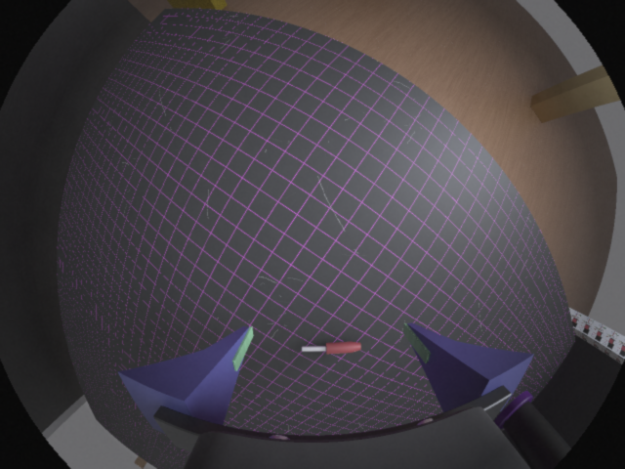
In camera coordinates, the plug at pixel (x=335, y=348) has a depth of 13 cm.
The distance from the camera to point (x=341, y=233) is 13 cm.
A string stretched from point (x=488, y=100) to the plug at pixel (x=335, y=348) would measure 157 cm.
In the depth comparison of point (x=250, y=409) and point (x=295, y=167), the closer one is point (x=295, y=167).
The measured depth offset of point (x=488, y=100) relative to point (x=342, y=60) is 67 cm.
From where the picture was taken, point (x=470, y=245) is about 13 cm away.
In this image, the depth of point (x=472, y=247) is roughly 13 cm.
